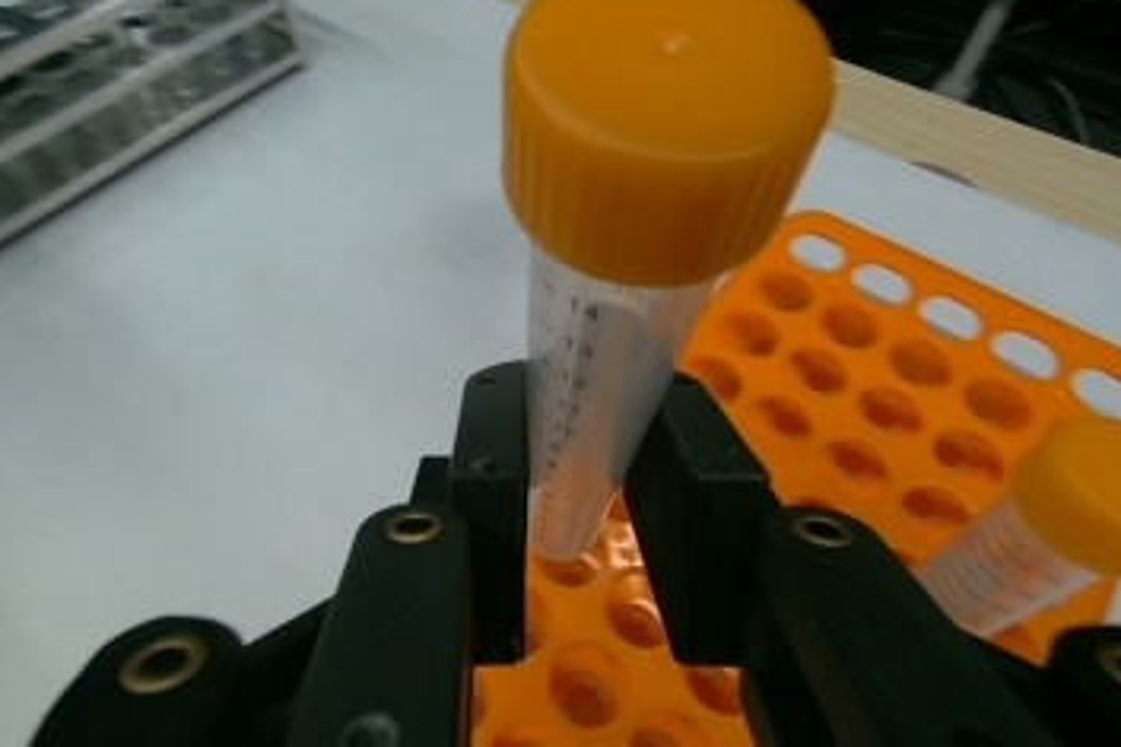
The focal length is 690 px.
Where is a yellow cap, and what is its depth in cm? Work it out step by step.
Pixel: (668, 74)
Edges: (506, 135), (817, 135)
Size in pixels = 817 - 506 = 311 px
True size ≈ 1.9 cm
Depth = focal length · true size / size in pixels = 690 · 1.9 / 311 = 4.2 cm
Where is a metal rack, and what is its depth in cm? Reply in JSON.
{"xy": [14, 87], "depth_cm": 29.3}
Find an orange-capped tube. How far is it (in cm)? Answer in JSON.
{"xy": [1081, 526], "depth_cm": 9.3}
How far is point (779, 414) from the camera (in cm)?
19.7
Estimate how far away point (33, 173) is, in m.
0.308
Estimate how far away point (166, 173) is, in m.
0.336
